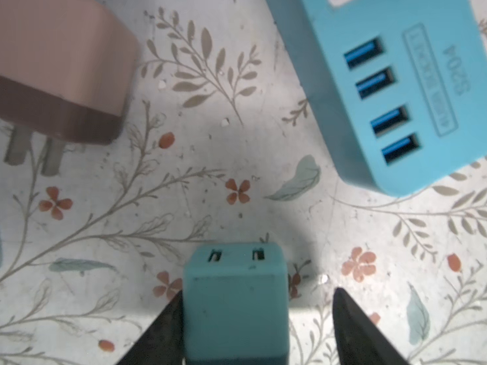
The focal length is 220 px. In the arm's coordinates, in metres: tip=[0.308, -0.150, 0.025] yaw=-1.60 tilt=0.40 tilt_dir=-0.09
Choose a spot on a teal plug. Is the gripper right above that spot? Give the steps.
Teal plug: pixel (234, 305)
Where the gripper would land: (259, 303)
Gap right in the image ≈ -0.009 m
Gap up in the image ≈ 0.008 m
Image right, in the arm's axes = (cos(yaw), sin(yaw)) = (cos(-1.60), sin(-1.60)) = (-0.029, -1.000)
Image up, in the arm's axes = (-sin(yaw), cos(yaw)) = (1.000, -0.029)
Move = gap right × image right + gap up × image up = -0.009 × (-0.029, -1.000) + 0.008 × (1.000, -0.029) = (0.008, 0.009) m
New position = tip + move = (0.308, -0.150) + (0.008, 0.009) = (0.316, -0.141) m
Distance to move = √(0.008² + 0.009²) = 0.012 m
Lined up (within 0.02 m)? 0.012 < 0.02, so yes
